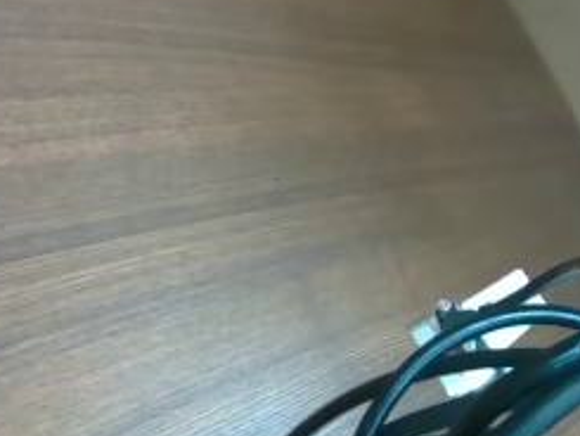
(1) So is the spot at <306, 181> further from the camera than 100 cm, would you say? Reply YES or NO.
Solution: NO
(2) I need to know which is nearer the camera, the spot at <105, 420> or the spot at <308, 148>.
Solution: spot at <105, 420>
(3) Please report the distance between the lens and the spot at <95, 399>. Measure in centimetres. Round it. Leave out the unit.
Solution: 39
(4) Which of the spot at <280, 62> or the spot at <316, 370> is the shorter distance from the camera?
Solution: spot at <316, 370>
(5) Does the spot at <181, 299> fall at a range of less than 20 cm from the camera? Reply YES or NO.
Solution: NO
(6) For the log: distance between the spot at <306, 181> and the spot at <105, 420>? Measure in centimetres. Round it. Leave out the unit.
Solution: 24
